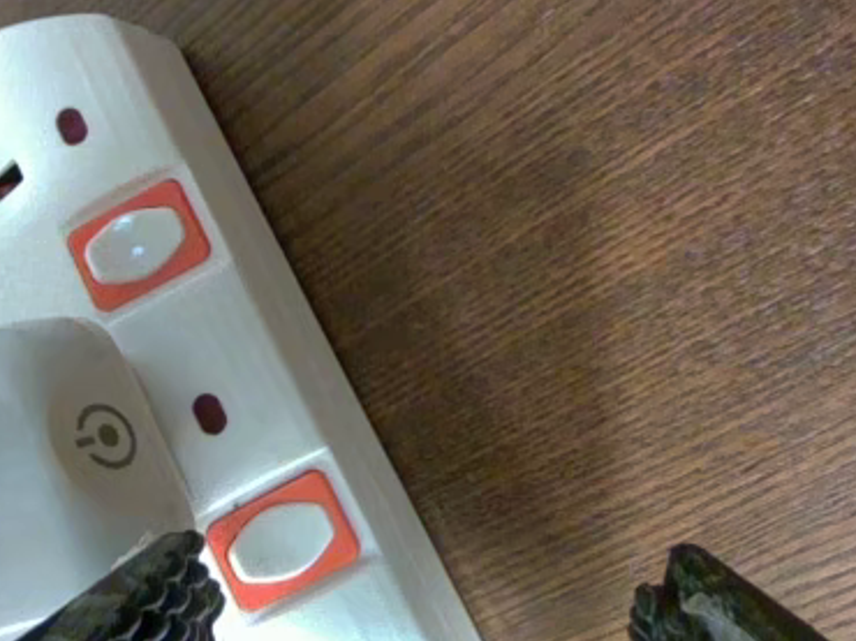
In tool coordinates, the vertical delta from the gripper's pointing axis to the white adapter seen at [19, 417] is 0.7 inches up.
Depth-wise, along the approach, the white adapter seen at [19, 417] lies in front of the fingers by 0.3 inches.
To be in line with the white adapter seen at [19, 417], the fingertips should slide 2.1 inches left.
